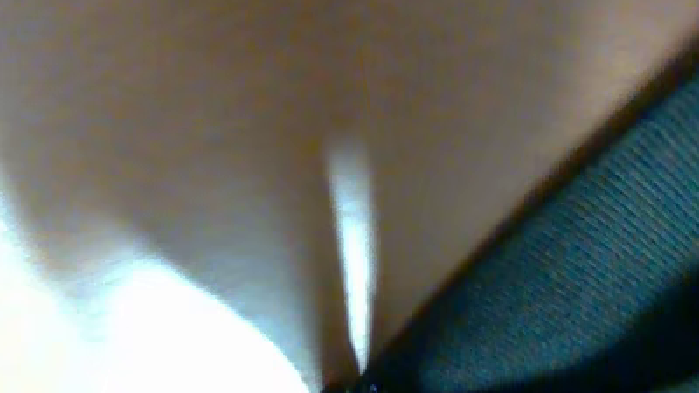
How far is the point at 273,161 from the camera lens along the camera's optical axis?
0.225 feet

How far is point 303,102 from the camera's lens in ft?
0.21

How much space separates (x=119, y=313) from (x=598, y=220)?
71mm

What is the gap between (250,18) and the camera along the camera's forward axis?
59 millimetres

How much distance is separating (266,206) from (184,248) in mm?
12

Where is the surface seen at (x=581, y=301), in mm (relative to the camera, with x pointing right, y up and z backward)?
(39, -18, -94)

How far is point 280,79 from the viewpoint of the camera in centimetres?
6.3

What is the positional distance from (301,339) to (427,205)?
0.03m

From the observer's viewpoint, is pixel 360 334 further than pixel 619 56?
Yes

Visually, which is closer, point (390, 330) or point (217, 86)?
point (217, 86)

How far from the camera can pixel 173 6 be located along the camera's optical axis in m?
0.06

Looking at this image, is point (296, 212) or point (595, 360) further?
point (595, 360)

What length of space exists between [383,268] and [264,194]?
0.02m

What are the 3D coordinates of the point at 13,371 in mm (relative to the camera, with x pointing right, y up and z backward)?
(-49, -25, -82)

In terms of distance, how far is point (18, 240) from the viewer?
0.232 ft

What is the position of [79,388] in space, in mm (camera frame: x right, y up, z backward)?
(-40, -28, -83)

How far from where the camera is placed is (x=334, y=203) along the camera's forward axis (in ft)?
0.25

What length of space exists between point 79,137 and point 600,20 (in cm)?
5.9

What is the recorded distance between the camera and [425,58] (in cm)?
6.3

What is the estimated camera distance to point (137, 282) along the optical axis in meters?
0.07
